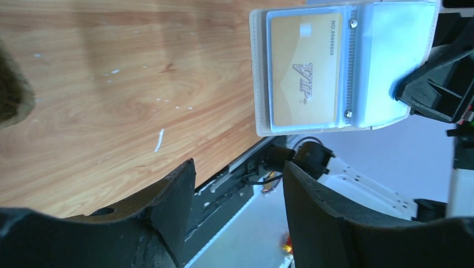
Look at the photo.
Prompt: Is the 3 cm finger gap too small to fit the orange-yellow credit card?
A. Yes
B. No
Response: A

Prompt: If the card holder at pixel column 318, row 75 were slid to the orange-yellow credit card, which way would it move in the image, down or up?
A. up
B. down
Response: A

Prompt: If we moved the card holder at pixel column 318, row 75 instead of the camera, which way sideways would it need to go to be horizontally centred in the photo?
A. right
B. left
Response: B

